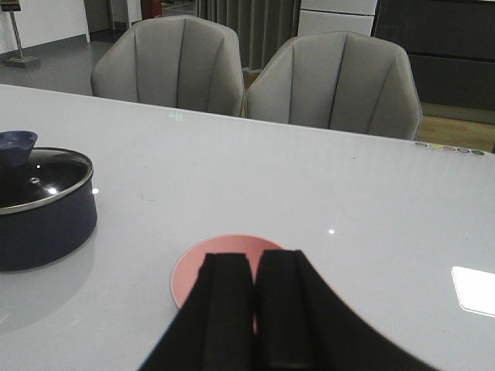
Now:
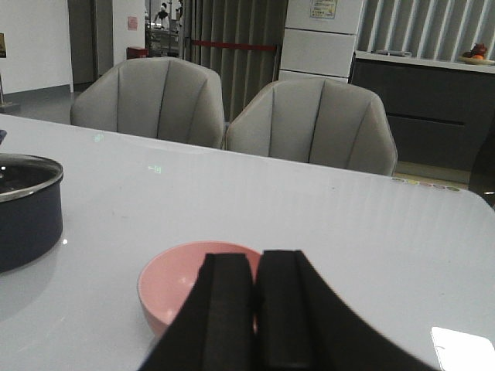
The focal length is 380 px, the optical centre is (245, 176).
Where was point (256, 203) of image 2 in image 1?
[276, 179]
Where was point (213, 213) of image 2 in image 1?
[235, 193]
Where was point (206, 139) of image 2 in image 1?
[225, 101]
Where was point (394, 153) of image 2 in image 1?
[418, 112]
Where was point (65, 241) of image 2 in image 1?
[100, 229]
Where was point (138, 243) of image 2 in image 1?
[167, 229]
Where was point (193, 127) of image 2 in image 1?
[212, 90]
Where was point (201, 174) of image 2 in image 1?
[222, 148]
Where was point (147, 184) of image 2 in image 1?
[171, 162]
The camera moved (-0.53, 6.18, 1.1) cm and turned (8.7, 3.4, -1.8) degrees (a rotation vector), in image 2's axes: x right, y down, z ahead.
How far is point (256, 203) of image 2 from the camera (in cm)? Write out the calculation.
Match in image 1: (276, 179)
Lens distortion: small
With the camera's turn undone = (276, 179) rotated by (-8.7, -3.4, 1.8) degrees = (253, 238)
Shift in y = 238 - 203 = 35 px
Pixels from centre = 238 - 176 = 62 px
Depth = (focal length * move down - pixels from centre * move ahead) / shift = (380 * 6.18 - 62 * 1.1) / 35 = (2348.4 - 68.2) / 35 = 2280.2 / 35 = 65.1 cm
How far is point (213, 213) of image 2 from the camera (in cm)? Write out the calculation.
Match in image 1: (235, 193)
Lens distortion: small
With the camera's turn undone = (235, 193) rotated by (-8.7, -3.4, 1.8) degrees = (210, 251)
Shift in y = 251 - 213 = 38 px
Pixels from centre = 251 - 176 = 75 px
Depth = (focal length * move down - pixels from centre * move ahead) / shift = (380 * 6.18 - 75 * 1.1) / 38 = (2348.4 - 82.5) / 38 = 2265.9 / 38 = 59.6 cm
